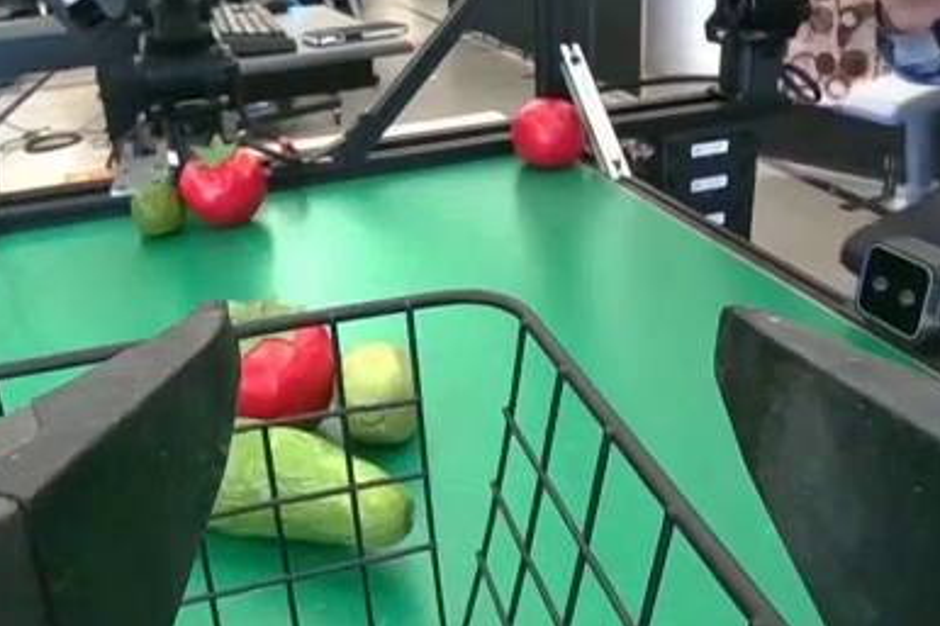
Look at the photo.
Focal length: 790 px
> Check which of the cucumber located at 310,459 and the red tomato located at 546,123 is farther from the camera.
Farther: the red tomato
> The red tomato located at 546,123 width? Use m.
Maybe 0.07 meters.
